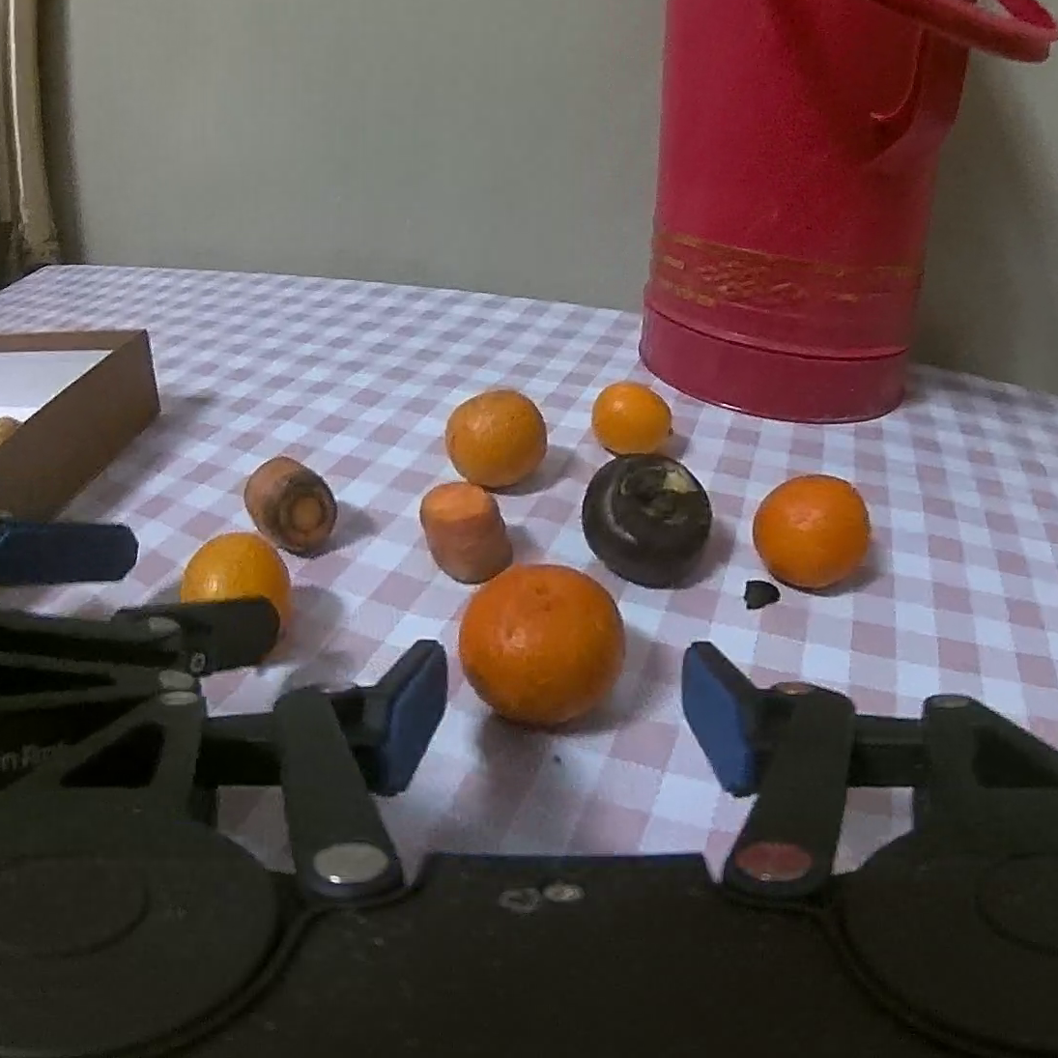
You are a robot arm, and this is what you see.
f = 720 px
With the larger orange at (542, 635) as the goal, is the required motion of the shallow rectangular box at (86, 417) to the left or to the right in the image? right
Does the larger orange at (542, 635) come in wider than 7 cm? (yes/no) no
Picture-wise, is the larger orange at (542, 635) up or down from the shallow rectangular box at (86, 417)? down
